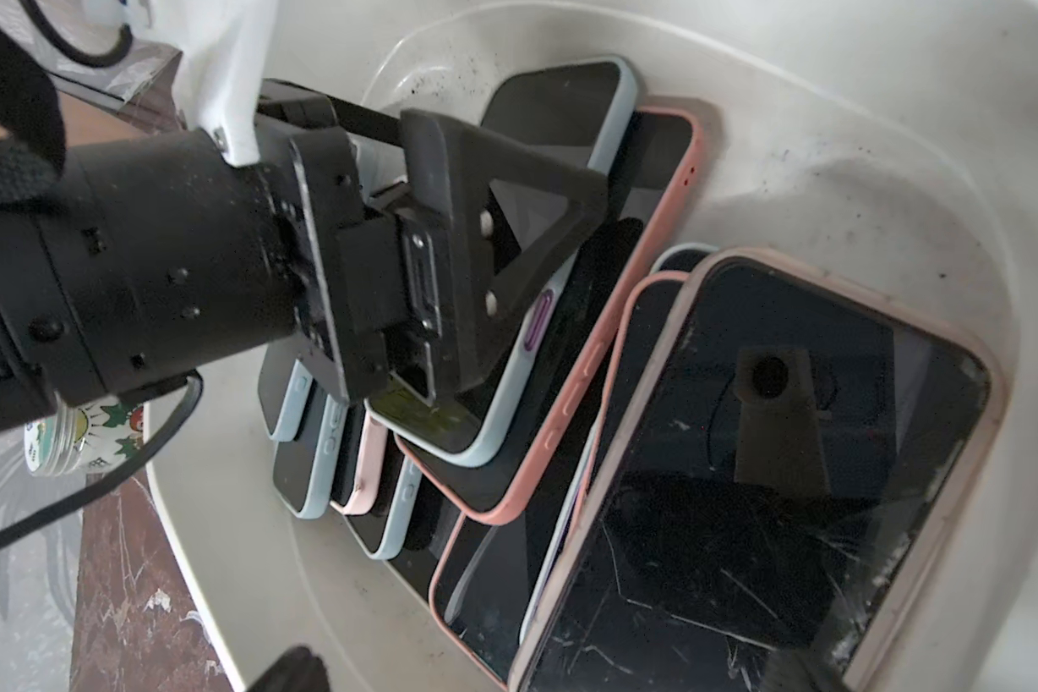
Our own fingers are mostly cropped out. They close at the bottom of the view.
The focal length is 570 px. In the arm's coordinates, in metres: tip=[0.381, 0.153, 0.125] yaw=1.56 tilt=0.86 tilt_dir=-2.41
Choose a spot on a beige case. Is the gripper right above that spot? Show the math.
Beige case: pixel (761, 494)
Where the gripper would land: (724, 576)
Offset right in the image ≈ 0.010 m
Offset up in the image ≈ 0.021 m
Image right, in the arm's axes = (cos(yaw), sin(yaw)) = (cos(1.56), sin(1.56)) = (0.011, 1.000)
Image up, in the arm's axes = (-sin(yaw), cos(yaw)) = (-1.000, 0.011)
Move = offset right * image right + offset up * image up = 0.010 * (0.011, 1.000) + 0.021 * (-1.000, 0.011) = (-0.021, 0.010) m
Target = tip + move = (0.381, 0.153) + (-0.021, 0.010) = (0.360, 0.163) m
Length of the move = sqrt((-0.021)^2 + 0.010^2) = 0.023 m
Lined up (within 0.02 m)? 0.023 >= 0.02, so no
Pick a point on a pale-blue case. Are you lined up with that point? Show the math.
Pale-blue case: pixel (559, 97)
Where the gripper would land: (724, 576)
Offset right in the image ≈ -0.060 m
Offset up in the image ≈ 0.152 m
Image right, in the arm's axes = (cos(yaw), sin(yaw)) = (cos(1.56), sin(1.56)) = (0.011, 1.000)
Image up, in the arm's axes = (-sin(yaw), cos(yaw)) = (-1.000, 0.011)
Move = offset right * image right + offset up * image up = -0.060 * (0.011, 1.000) + 0.152 * (-1.000, 0.011) = (-0.153, -0.058) m
Target = tip + move = (0.381, 0.153) + (-0.153, -0.058) = (0.228, 0.095) m
Length of the move = sqrt((-0.153)^2 + (-0.058)^2) = 0.164 m
Lined up (within 0.02 m)? 0.164 >= 0.02, so no
